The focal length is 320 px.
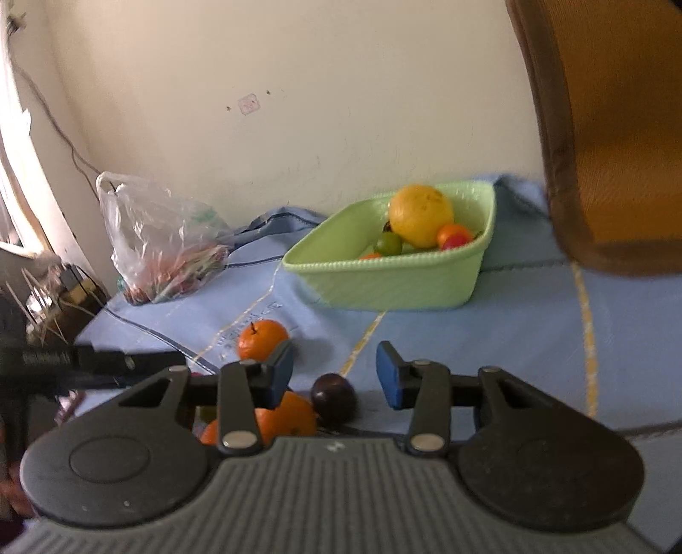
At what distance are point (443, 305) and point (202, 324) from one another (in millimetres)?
256

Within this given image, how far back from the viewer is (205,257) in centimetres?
45.8

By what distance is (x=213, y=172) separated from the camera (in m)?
0.48

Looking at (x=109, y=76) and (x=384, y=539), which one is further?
(x=109, y=76)

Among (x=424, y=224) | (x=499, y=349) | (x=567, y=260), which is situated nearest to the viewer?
(x=499, y=349)

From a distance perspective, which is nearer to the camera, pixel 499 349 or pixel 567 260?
pixel 499 349

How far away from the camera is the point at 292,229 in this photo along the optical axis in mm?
464

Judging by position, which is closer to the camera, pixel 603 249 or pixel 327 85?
pixel 603 249

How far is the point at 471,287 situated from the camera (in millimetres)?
212

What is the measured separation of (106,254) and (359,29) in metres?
0.78

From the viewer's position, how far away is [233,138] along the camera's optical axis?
1.396ft

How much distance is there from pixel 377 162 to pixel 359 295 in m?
0.20

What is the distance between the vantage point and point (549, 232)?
9.95 inches

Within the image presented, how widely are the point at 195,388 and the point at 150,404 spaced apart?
0.048ft

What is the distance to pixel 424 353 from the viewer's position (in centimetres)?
19.3

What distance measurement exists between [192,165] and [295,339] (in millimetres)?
401

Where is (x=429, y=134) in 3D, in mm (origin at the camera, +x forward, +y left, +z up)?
(314, -104, 154)

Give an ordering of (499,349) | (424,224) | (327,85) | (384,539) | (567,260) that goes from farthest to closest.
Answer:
(327,85)
(424,224)
(567,260)
(499,349)
(384,539)

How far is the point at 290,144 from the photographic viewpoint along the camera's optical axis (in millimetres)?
396

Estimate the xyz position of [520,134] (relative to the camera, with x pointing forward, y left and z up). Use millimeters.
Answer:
(266, -193, 146)

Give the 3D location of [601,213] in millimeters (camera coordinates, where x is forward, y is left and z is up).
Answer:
(222, -258, 60)

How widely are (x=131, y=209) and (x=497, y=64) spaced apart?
0.51 m

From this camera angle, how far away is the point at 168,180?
0.54m
